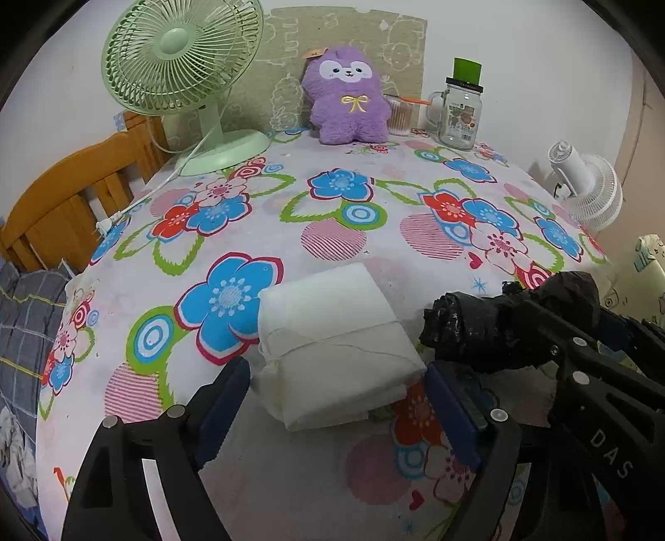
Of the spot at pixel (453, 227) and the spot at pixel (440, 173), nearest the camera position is the spot at pixel (453, 227).
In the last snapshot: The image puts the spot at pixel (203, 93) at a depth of 21.9cm.
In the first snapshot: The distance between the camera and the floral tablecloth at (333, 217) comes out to 22.8cm.
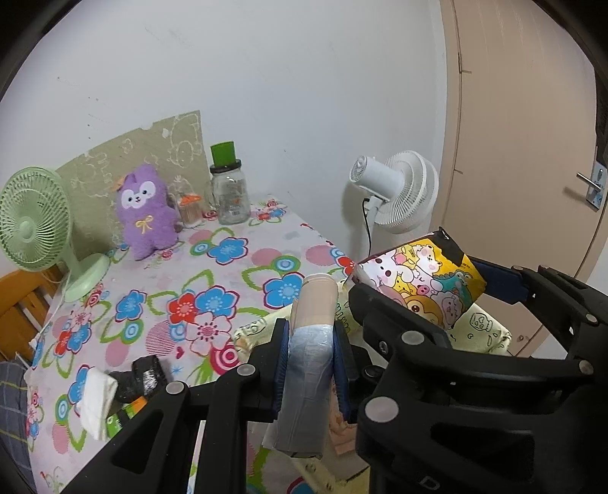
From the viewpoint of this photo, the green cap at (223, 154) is 42.8cm away.
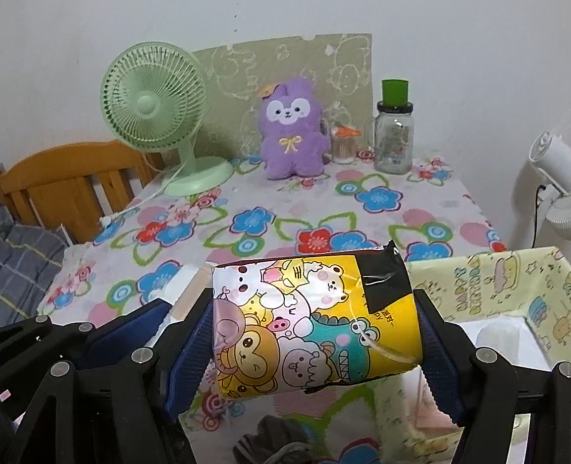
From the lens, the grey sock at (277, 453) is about 18.1cm away.
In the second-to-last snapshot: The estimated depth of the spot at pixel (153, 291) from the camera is 35.2cm.
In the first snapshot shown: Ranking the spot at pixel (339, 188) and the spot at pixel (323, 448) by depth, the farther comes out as the spot at pixel (339, 188).
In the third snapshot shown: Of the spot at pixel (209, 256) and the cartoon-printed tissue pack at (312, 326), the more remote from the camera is the spot at pixel (209, 256).
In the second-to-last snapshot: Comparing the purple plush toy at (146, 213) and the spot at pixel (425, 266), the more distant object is the purple plush toy at (146, 213).
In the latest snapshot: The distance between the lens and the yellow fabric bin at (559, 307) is 19.1cm.
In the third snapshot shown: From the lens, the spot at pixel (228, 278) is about 11.4cm away.
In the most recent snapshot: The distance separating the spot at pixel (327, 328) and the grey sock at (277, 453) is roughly 15.7cm.
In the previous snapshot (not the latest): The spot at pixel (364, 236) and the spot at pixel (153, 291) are 85.5cm apart.
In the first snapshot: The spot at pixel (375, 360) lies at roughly 11.2cm from the camera.
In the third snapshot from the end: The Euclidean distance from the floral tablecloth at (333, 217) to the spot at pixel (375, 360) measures 15.4cm.
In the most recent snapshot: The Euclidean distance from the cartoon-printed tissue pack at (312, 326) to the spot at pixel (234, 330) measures 2.7cm.
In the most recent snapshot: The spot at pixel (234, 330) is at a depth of 10.2cm.
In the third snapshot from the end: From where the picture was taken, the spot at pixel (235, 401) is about 9.2cm away.
